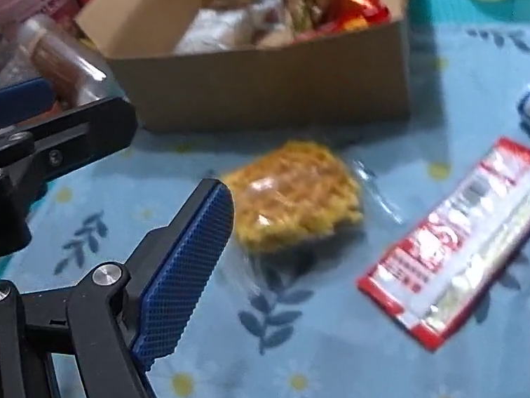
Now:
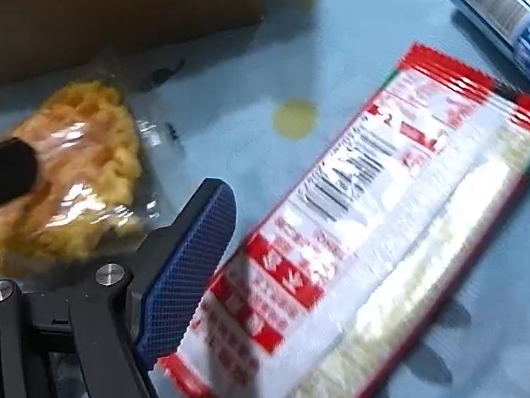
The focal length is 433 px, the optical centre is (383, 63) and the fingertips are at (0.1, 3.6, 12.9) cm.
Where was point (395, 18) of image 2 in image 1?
[489, 123]
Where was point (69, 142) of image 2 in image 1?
[314, 172]
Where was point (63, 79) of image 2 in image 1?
[279, 138]
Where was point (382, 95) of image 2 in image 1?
[485, 159]
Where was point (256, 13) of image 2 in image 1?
[408, 114]
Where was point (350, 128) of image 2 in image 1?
[469, 173]
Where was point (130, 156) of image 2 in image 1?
[356, 183]
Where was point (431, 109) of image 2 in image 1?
[510, 166]
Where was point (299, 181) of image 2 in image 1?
[445, 197]
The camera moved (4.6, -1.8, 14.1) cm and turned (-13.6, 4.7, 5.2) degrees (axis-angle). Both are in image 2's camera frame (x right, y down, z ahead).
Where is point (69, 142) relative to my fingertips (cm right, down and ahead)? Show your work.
Same point in image 1: (314, 172)
Lens distortion: too large to triangulate
Estimated depth ≈ 11.8 cm
Right of the camera ≈ -10.8 cm
Down from the camera ≈ 2.7 cm
Offset = (right, down, depth) − fingertips = (-10.8, 2.7, 11.8) − (0.1, 3.6, 12.9) = (-10.9, -0.9, -1.1) cm
Is that point where the fingertips would close? no
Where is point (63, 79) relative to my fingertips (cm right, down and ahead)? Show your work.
Same point in image 1: (279, 138)
Lens distortion: too large to triangulate
Estimated depth ≈ 17.7 cm
Right of the camera ≈ -16.4 cm
Down from the camera ≈ 0.8 cm
Offset = (right, down, depth) − fingertips = (-16.4, 0.8, 17.7) − (0.1, 3.6, 12.9) = (-16.5, -2.8, 4.8) cm
Is that point where the fingertips would close? no
